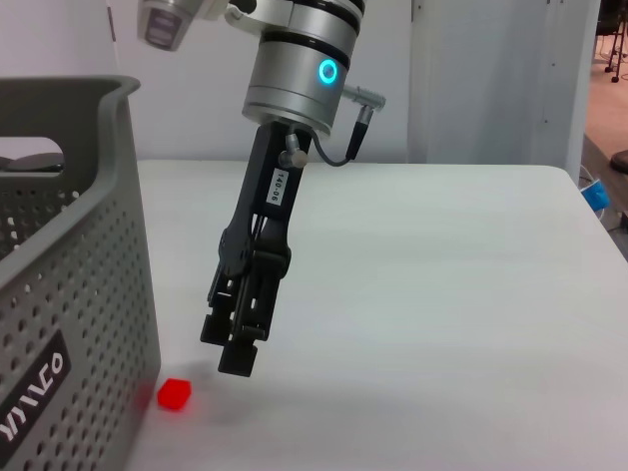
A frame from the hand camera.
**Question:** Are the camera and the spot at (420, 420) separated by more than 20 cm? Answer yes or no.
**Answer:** Yes

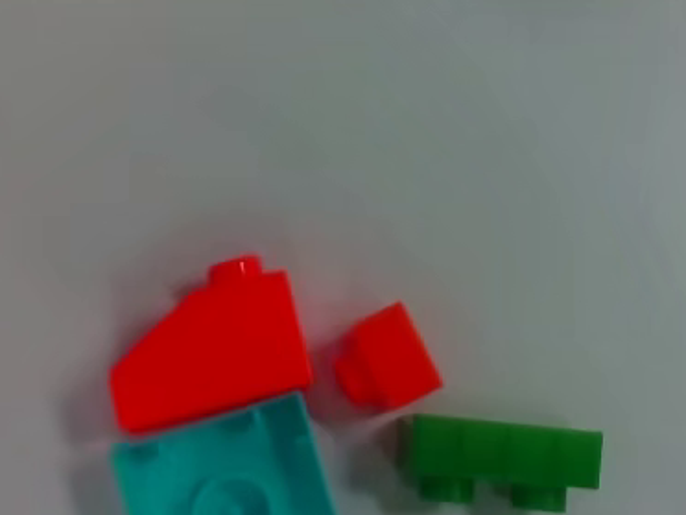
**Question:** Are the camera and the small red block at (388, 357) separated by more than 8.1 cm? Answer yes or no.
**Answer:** Yes

